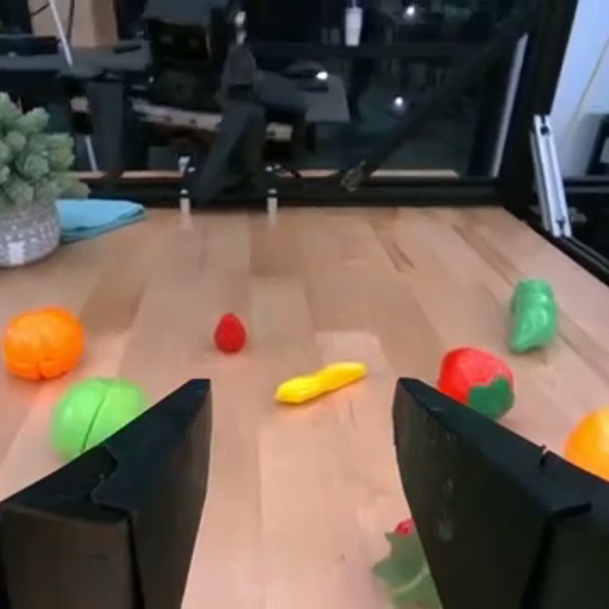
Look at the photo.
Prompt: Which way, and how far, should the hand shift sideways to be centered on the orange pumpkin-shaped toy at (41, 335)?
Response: left by 150 millimetres

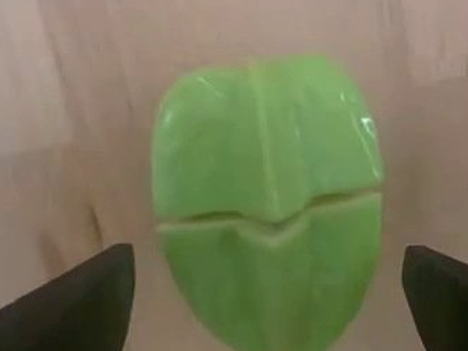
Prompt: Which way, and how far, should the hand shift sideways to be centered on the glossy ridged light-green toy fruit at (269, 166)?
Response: left by 4 millimetres

